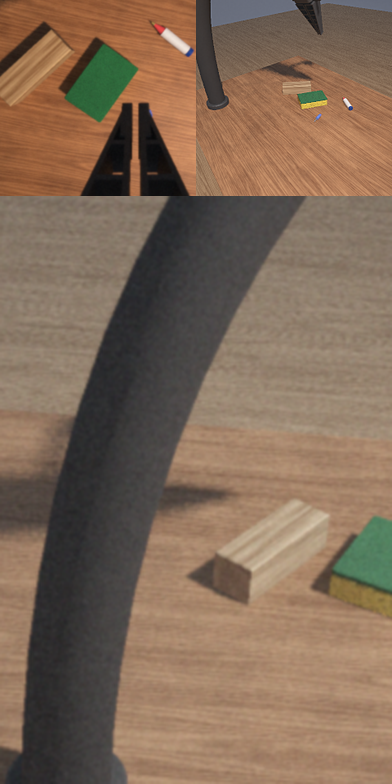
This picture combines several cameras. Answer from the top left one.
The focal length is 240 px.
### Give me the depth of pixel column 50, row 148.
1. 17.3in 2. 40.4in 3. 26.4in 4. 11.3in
1. 17.3in

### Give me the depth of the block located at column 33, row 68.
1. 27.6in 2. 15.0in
2. 15.0in

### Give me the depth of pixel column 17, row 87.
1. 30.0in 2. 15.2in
2. 15.2in

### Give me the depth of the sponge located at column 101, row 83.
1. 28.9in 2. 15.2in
2. 15.2in

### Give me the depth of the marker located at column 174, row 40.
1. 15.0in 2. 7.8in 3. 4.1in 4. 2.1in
1. 15.0in

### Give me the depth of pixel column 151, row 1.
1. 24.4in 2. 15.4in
2. 15.4in

